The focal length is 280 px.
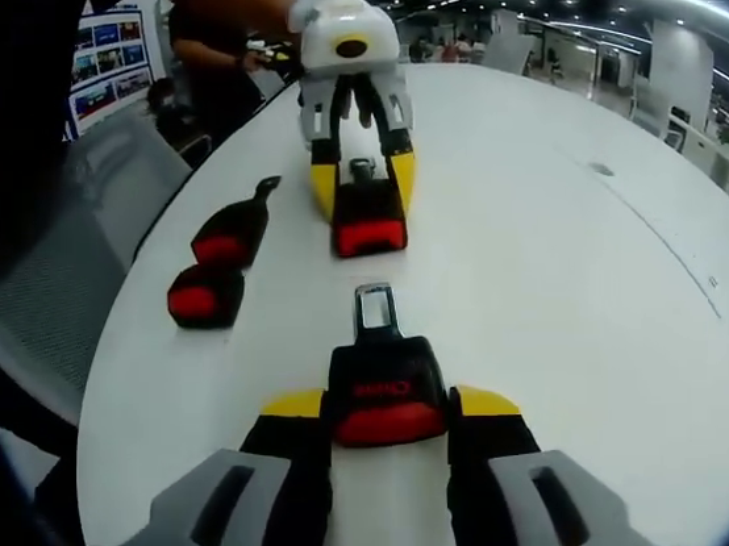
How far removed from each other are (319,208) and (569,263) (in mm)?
242

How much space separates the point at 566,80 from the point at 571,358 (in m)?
5.470

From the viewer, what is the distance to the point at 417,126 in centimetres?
42.9

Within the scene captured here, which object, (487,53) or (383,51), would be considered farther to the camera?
(487,53)

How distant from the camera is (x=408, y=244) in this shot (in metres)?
0.222

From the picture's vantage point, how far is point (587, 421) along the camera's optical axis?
10.1 centimetres

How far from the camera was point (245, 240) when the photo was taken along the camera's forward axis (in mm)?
212

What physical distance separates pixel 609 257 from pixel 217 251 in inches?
13.24

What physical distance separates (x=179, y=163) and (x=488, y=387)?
0.560 m

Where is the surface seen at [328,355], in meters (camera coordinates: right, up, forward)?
(-0.022, -0.051, 0.164)

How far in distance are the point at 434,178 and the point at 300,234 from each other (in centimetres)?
15.9

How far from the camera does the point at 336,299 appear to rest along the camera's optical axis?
194mm

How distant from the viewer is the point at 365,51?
0.540ft

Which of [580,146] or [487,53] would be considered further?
[487,53]

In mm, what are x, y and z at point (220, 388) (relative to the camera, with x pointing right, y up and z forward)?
(-97, -76, 156)

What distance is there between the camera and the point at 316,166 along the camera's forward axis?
0.728ft

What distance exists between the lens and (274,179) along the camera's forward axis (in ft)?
1.173

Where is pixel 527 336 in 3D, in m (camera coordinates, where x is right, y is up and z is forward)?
(0.100, -0.040, 0.148)

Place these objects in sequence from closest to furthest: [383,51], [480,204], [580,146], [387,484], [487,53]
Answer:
1. [387,484]
2. [383,51]
3. [480,204]
4. [580,146]
5. [487,53]

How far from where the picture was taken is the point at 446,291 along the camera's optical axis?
18.4 centimetres

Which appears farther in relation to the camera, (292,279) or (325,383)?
(292,279)

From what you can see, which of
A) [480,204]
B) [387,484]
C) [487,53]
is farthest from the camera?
[487,53]

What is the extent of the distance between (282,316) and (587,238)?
270 mm
